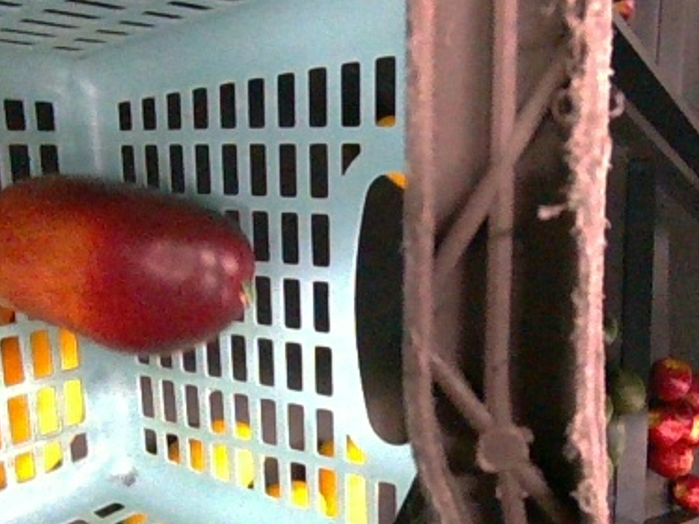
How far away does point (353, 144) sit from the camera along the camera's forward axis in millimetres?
280

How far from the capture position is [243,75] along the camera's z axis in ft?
0.976

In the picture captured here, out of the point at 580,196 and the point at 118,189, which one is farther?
the point at 118,189

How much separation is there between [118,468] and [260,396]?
9.9 centimetres

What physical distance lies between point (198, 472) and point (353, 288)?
130 mm

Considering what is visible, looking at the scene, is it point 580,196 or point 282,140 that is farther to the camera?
point 282,140

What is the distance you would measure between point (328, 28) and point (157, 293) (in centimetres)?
11.4

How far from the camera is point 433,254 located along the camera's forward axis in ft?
0.223

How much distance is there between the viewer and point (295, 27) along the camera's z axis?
27.6cm

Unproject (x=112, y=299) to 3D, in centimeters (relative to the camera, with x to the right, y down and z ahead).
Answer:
(-8.6, 1.4, 28.0)

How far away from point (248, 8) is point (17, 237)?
0.119 m

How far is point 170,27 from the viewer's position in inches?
11.89

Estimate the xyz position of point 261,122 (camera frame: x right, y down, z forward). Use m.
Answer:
(-0.034, -0.054, 0.302)

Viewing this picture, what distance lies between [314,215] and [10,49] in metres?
0.142

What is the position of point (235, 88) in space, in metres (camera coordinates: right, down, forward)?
(-0.044, -0.067, 0.300)

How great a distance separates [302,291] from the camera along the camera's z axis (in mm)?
302

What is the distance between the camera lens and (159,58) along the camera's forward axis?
31.9 centimetres

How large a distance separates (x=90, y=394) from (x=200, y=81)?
157mm

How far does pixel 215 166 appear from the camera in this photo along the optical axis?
314 mm

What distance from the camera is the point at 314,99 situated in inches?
11.15

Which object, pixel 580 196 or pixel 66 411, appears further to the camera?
pixel 66 411
